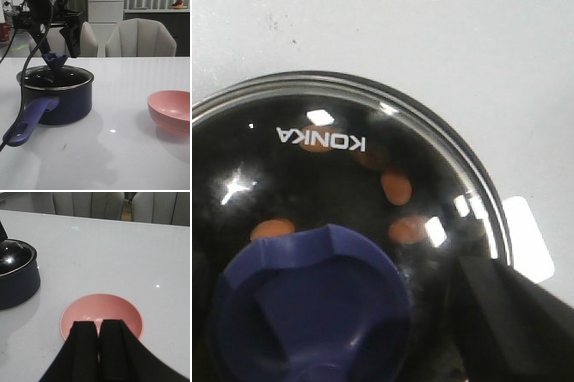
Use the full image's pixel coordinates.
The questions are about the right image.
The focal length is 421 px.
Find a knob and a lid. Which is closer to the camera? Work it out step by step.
Knob: at (312, 319), depth ≈ 9.4 cm
Lid: at (312, 138), depth ≈ 16.7 cm
Compare the depths: 9.4 < 16.7
Closer to the camera: knob
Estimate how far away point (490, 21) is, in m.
0.268
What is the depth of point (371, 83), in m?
0.173
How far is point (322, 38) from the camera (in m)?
0.263
